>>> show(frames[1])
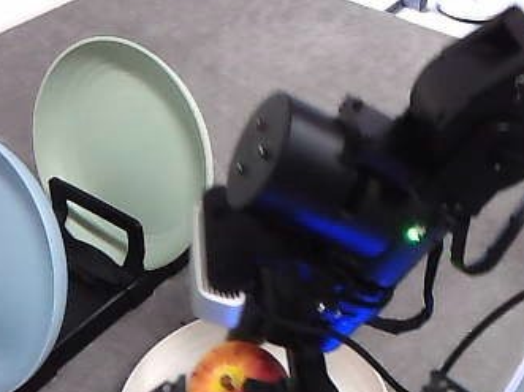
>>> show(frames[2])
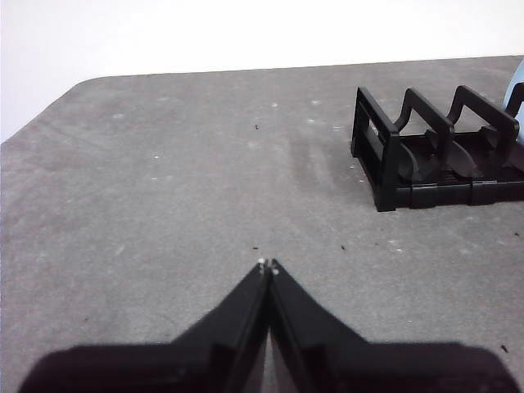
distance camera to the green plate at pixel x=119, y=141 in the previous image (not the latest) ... 0.65 m.
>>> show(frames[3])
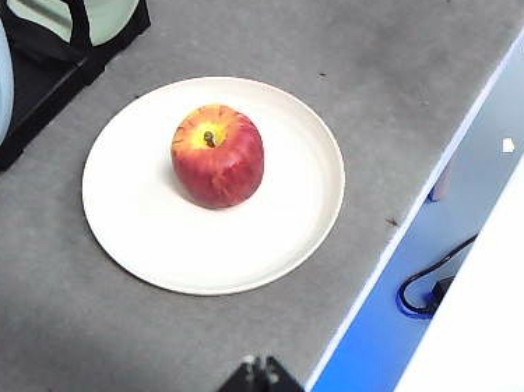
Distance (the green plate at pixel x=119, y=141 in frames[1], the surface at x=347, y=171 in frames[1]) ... 0.35 m.
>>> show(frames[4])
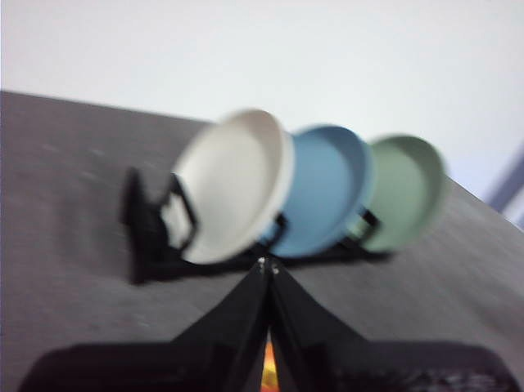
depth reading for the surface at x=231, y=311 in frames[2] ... 0.09 m.
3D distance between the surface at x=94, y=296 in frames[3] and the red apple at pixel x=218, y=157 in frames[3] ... 0.14 m.
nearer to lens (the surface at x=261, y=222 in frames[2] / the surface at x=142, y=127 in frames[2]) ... The surface at x=261, y=222 in frames[2].
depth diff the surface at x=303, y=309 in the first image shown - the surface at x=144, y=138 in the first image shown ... -0.24 m.
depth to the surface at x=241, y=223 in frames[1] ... 0.37 m.
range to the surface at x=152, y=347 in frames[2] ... 0.06 m.
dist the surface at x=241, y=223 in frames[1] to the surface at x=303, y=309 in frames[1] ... 0.06 m.
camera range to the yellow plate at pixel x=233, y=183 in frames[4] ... 0.47 m.
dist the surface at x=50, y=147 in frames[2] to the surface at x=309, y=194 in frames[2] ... 0.35 m.
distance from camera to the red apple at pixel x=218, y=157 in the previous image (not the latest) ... 0.46 m.
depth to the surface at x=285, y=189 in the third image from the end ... 0.38 m.
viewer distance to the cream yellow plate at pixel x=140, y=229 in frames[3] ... 0.49 m.
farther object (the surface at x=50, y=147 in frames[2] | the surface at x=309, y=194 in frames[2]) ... The surface at x=50, y=147 in frames[2].
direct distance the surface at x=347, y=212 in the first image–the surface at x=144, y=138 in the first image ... 0.32 m.
